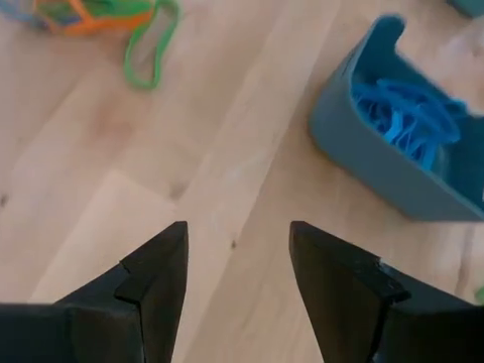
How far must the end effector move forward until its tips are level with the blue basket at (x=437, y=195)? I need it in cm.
~10.3 cm.
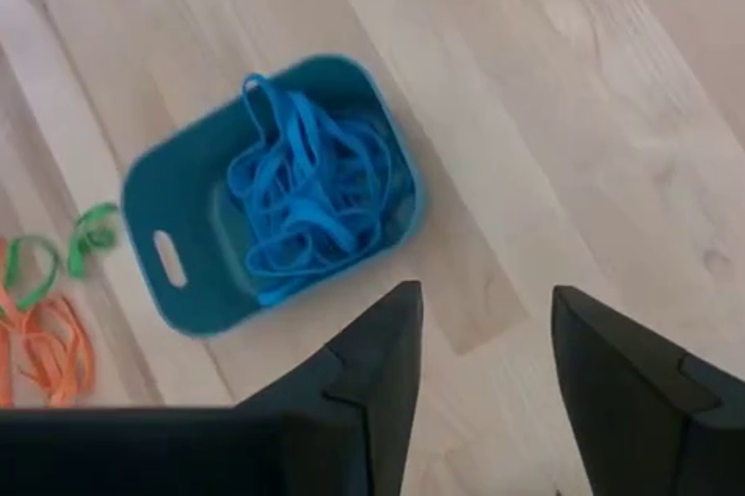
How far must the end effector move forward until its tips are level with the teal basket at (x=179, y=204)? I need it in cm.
~18.5 cm.
